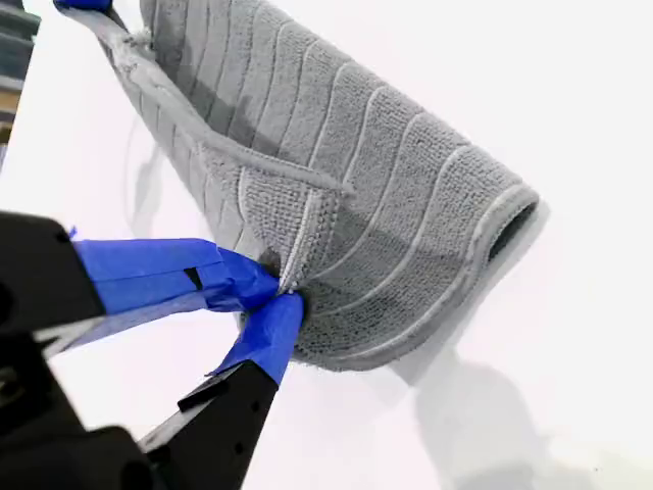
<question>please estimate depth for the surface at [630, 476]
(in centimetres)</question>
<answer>15.3 cm</answer>
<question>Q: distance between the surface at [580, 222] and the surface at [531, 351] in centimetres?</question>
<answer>5.3 cm</answer>
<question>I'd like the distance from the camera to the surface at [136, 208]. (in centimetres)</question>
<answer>46.0 cm</answer>
